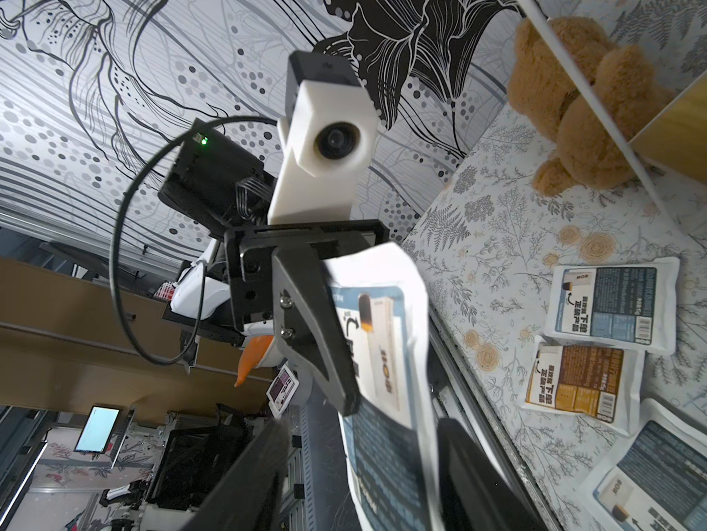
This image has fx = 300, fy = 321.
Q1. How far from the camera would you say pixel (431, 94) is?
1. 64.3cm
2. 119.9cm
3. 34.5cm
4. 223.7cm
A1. 1

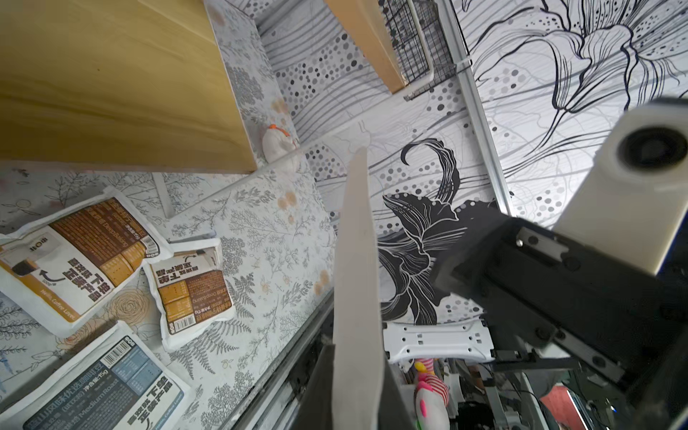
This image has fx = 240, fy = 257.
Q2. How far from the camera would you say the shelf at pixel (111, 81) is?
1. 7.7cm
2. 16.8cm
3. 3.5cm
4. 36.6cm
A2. 2

